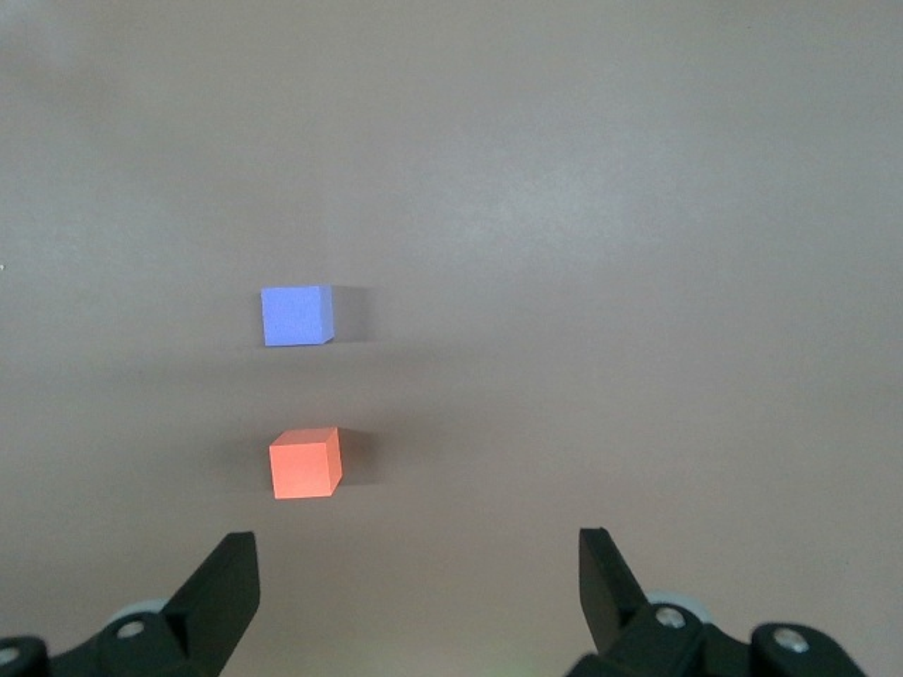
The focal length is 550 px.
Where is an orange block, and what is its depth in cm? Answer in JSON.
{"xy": [305, 459], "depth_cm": 58.6}
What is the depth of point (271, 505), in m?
0.655
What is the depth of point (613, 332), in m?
0.621
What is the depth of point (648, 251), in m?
0.608
